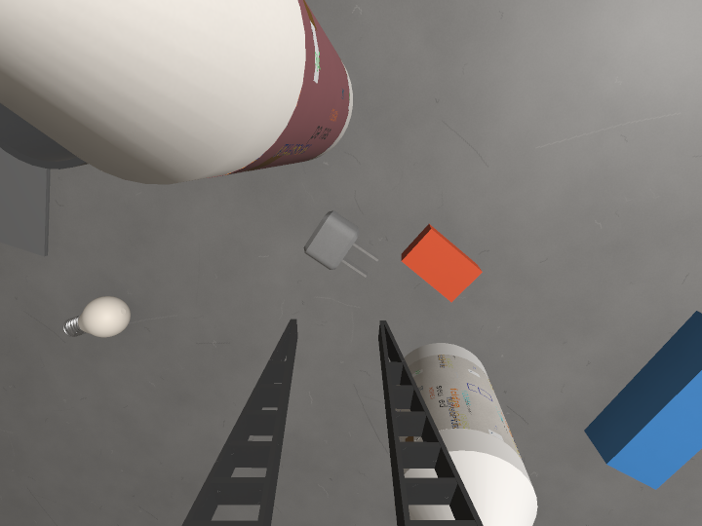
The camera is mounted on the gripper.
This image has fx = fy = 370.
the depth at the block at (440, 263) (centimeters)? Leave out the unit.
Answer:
22.1
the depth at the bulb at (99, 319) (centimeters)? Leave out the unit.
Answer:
24.7
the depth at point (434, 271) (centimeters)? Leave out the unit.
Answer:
22.3
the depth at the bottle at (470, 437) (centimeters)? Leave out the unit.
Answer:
17.1
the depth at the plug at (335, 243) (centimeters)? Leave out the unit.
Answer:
21.8
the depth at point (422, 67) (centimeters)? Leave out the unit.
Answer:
20.5
